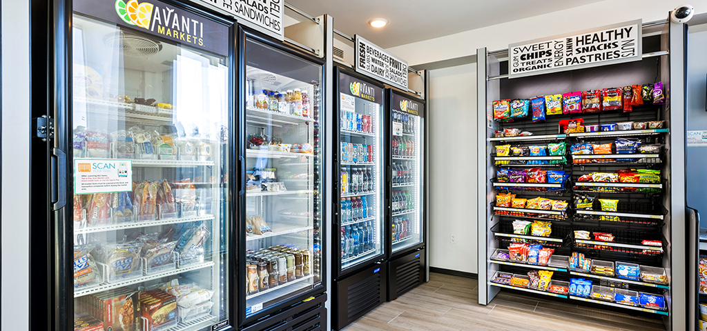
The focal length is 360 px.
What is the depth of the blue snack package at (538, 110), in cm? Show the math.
Endpoints: (537, 97), (539, 121)
Real size ≈ 26.0 cm
Size in pixels = sqrt((539 - 537)^2 + (121 - 97)^2) = 24 px
Depth = focal length * real size / size in pixels = 360 * 26.0 / 24 = 390.0 cm
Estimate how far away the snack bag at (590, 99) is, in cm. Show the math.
Endpoints: (591, 89), (591, 113)
Real size ≈ 23.3 cm
Size in pixels = 113 - 89 = 24 px
Depth = focal length * real size / size in pixels = 360 * 23.3 / 24 = 349.5 cm
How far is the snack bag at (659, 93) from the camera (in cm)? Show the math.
Endpoints: (658, 81), (660, 104)
Real size ≈ 20.2 cm
Size in pixels = sqrt((660 - 658)^2 + (104 - 81)^2) = 23 px
Depth = focal length * real size / size in pixels = 360 * 20.2 / 23 = 316.2 cm
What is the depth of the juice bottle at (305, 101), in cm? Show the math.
Endpoints: (305, 89), (306, 117)
Real size ≈ 22.7 cm
Size in pixels = sqrt((306 - 305)^2 + (117 - 89)^2) = 28 px
Depth = focal length * real size / size in pixels = 360 * 22.7 / 28 = 291.9 cm
